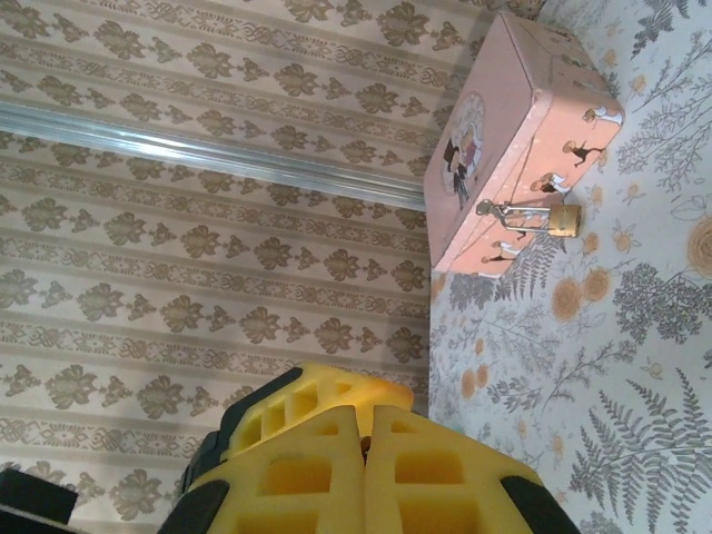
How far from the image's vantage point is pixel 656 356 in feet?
0.979

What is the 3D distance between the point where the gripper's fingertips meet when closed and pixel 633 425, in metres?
0.302

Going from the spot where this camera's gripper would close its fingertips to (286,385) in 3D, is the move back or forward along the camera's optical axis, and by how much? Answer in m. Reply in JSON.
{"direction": "forward", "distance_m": 0.056}

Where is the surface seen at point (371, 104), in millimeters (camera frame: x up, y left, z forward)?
(276, -20, 735)

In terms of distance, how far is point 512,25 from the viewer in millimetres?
431

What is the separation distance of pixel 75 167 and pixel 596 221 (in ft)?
2.879

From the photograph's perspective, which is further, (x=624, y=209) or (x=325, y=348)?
(x=325, y=348)

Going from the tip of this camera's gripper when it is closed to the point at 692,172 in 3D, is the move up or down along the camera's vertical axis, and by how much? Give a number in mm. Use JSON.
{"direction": "up", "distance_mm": 100}

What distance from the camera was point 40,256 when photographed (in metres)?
0.742

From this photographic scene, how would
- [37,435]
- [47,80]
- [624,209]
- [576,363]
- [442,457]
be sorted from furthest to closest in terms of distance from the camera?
[47,80] → [37,435] → [576,363] → [624,209] → [442,457]

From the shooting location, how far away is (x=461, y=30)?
0.593 meters

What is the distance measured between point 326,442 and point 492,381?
0.482m

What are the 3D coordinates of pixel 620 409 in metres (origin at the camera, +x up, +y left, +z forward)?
(-0.107, -0.196, 0.322)

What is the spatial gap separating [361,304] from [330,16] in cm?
48.3

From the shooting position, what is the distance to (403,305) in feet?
2.791

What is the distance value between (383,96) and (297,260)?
0.337m

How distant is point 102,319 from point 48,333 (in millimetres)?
82

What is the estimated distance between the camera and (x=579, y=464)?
354mm

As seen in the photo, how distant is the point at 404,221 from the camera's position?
0.925 m

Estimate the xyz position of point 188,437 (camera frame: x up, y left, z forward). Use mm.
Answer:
(-272, 271, 685)

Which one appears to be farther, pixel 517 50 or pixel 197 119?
pixel 197 119

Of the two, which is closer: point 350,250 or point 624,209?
point 624,209

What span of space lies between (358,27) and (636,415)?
0.570m

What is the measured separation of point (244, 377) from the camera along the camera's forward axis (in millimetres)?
738

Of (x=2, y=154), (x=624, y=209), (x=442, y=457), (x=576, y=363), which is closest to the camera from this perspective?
(x=442, y=457)

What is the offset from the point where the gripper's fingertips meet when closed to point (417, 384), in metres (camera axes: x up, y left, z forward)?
(-0.181, -0.106, 0.705)

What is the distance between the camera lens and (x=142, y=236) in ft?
2.602
